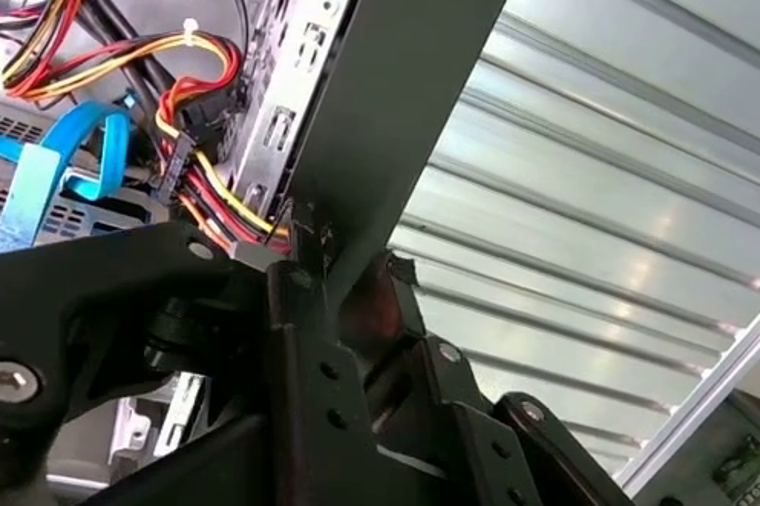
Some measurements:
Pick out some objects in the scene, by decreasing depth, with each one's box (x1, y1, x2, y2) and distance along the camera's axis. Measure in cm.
1. colored wire bundle: [25, 32, 241, 100]; 24.3 cm
2. colored wire bundle: [155, 32, 287, 244]; 17.0 cm

